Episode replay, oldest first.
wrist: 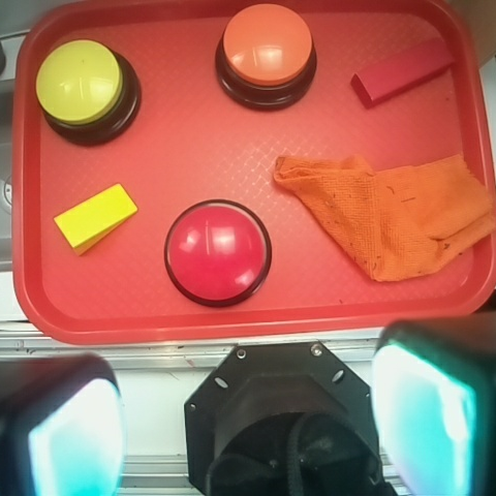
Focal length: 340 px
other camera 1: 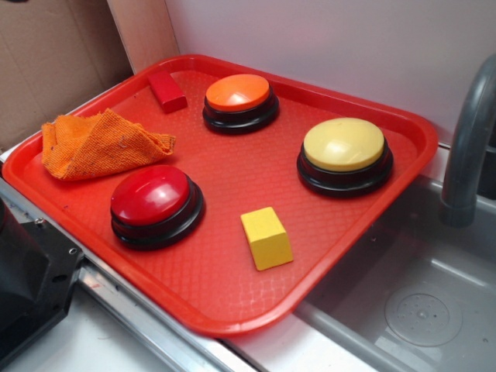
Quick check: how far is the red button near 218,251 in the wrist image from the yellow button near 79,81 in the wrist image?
0.179 m.

